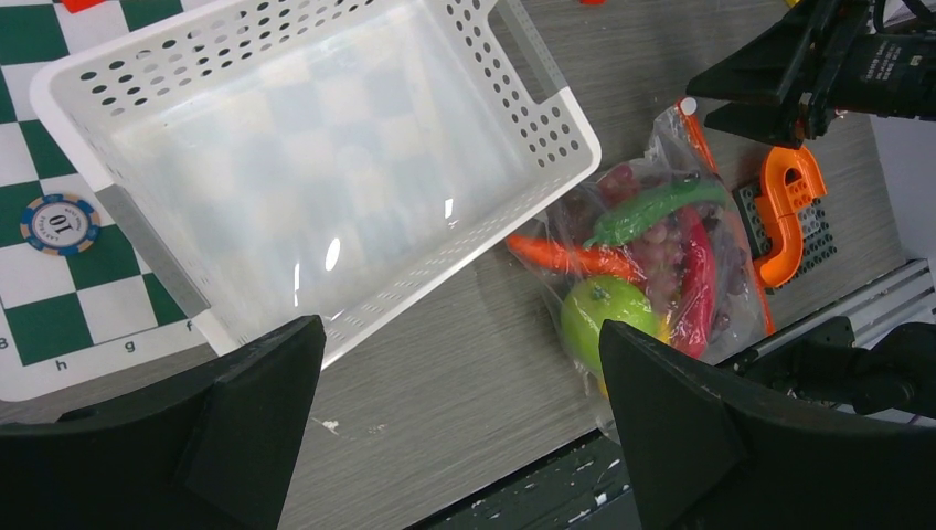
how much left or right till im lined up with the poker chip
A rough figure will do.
10 inches to the left
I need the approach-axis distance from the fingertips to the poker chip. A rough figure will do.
5 inches
